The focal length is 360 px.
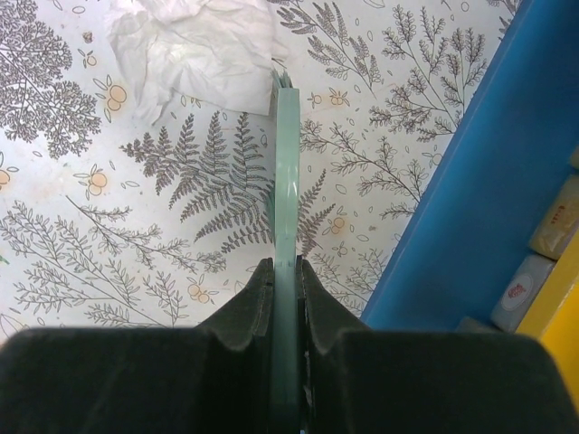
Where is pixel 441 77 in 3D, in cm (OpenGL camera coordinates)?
(11.5, 10.9, -26.7)

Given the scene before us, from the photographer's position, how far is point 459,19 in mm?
258

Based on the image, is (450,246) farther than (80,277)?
Yes

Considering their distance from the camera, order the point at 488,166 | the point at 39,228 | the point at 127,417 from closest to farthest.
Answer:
the point at 127,417 → the point at 39,228 → the point at 488,166

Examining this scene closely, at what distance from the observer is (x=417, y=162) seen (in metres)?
0.281

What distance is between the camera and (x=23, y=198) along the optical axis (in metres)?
0.241

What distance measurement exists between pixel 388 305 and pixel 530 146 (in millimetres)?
172

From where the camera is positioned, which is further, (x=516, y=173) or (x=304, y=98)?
(x=516, y=173)

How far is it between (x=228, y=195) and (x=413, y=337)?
0.782 ft

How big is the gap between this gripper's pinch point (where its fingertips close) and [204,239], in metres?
0.135

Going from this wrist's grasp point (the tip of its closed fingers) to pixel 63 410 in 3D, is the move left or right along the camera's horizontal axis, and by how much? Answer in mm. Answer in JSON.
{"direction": "left", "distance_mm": 18}

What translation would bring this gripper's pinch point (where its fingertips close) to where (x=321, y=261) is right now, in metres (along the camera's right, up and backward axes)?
(0.027, -0.014, -0.139)

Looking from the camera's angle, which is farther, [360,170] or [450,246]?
[450,246]

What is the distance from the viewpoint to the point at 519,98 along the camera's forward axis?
0.892ft

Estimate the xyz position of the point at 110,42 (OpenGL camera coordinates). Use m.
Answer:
(-0.115, 0.115, -0.226)

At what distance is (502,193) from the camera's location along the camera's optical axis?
0.949 ft

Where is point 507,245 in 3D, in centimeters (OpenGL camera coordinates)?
(18.5, -2.1, -30.0)

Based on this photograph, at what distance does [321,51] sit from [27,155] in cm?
21.2

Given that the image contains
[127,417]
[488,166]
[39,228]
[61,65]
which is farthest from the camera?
[488,166]

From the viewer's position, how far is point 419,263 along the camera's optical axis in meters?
0.296

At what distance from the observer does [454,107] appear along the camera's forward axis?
27.4cm

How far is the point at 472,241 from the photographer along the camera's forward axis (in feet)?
0.972

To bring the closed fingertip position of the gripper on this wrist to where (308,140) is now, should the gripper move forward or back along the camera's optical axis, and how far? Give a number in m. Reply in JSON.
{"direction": "forward", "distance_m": 0.113}

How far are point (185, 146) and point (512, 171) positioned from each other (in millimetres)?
256

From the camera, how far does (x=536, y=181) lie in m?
0.290

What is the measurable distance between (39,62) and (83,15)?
0.135 feet

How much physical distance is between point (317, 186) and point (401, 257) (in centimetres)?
9.3
